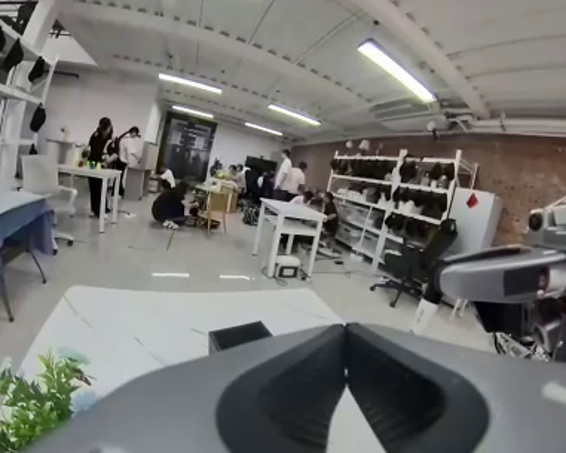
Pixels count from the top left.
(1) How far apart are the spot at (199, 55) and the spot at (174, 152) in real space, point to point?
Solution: 2.64 meters
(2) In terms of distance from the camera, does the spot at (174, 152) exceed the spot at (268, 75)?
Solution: yes
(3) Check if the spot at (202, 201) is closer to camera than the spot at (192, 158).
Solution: yes
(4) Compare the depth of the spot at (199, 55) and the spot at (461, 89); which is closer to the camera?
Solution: the spot at (461, 89)
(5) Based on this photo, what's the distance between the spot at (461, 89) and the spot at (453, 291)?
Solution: 3.13 meters
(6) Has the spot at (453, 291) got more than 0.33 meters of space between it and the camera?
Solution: no
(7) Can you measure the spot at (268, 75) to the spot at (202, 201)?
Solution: 2.70 meters
